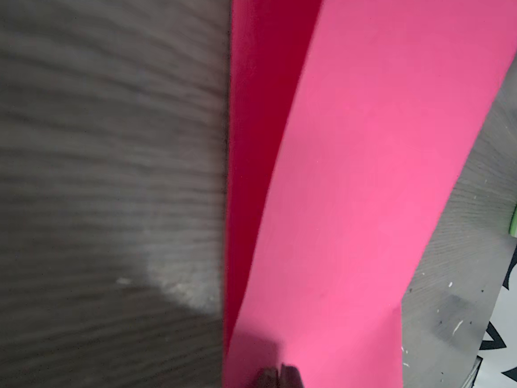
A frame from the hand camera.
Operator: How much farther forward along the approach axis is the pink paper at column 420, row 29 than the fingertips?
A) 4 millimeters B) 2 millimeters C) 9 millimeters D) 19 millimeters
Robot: D)
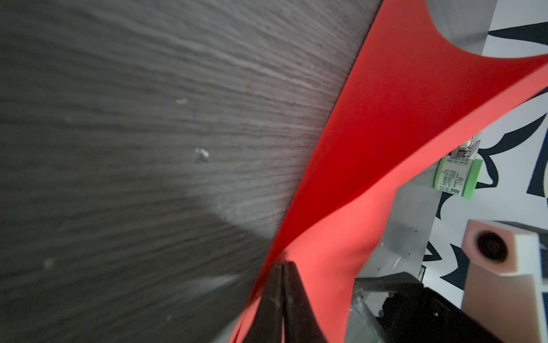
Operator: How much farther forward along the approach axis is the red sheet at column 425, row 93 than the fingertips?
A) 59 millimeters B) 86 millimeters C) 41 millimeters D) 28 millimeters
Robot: D)
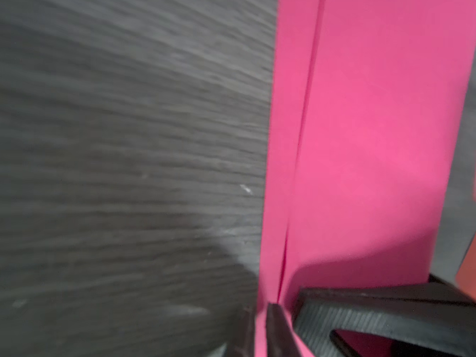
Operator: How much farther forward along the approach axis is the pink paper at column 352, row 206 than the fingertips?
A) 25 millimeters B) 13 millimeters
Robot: A)
